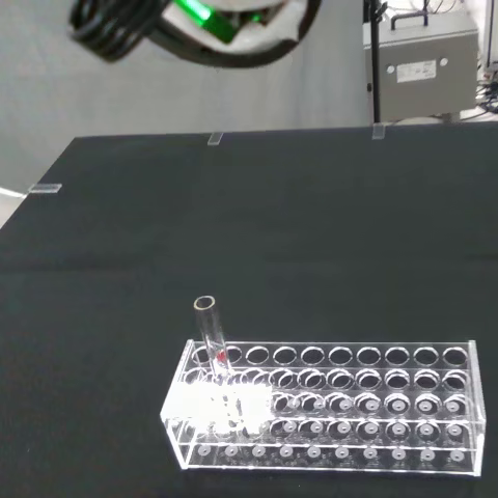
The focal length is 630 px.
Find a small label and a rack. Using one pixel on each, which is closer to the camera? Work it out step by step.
Small label: at (420, 71), depth: about 202.8 cm
Rack: at (330, 407), depth: about 53.1 cm
Comparison: 53.1 < 202.8
Closer to the camera: rack
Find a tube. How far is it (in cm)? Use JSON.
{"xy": [208, 330], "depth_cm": 49.2}
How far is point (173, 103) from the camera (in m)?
1.587
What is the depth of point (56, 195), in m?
0.911
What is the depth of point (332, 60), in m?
1.549
